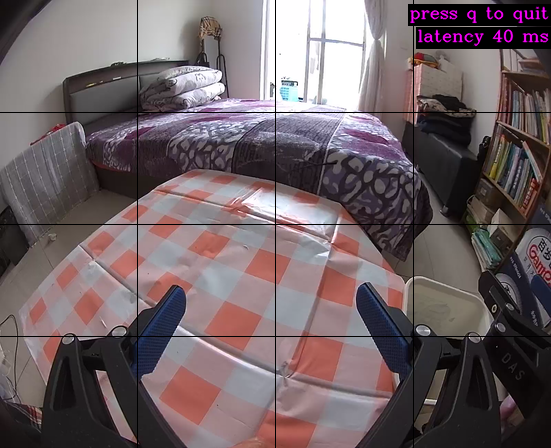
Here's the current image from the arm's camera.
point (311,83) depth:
208 centimetres
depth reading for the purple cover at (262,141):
57 centimetres
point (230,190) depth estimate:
49 centimetres
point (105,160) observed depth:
85 centimetres
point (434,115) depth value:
112 centimetres
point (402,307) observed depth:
26 centimetres
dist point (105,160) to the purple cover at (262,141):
92 centimetres
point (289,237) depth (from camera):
37 centimetres
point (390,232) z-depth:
47 centimetres
